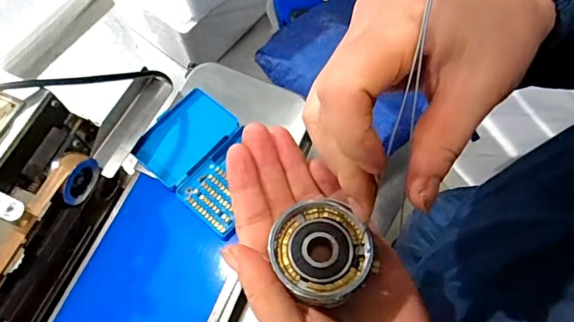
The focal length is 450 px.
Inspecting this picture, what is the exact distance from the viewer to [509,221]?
238 mm

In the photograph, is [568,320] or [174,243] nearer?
[568,320]

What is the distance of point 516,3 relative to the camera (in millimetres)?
189

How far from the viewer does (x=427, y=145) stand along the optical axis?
16.9cm

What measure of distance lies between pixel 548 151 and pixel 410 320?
0.121 meters

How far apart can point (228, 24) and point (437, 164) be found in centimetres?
58.6

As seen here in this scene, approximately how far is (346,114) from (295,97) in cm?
37.0

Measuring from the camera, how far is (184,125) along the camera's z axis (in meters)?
0.496

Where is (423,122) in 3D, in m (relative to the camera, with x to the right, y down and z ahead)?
(0.052, -0.015, 0.172)

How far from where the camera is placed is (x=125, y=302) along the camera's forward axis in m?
0.427

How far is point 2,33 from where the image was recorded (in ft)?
2.347

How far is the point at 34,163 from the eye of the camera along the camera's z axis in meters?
0.416

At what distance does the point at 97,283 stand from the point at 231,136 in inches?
7.71

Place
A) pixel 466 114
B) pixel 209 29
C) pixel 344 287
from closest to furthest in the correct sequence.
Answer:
pixel 466 114
pixel 344 287
pixel 209 29

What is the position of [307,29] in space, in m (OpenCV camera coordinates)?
(0.027, -0.174, 0.591)

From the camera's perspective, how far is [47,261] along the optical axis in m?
0.414

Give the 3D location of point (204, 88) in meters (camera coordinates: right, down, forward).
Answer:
(-0.094, -0.083, 0.508)

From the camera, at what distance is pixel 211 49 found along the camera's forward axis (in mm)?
684

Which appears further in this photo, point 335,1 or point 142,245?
point 335,1

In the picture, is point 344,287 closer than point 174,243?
Yes

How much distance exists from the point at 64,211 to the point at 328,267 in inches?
12.32

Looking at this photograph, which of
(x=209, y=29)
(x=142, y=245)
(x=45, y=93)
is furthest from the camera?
(x=209, y=29)

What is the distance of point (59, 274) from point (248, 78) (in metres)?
0.288
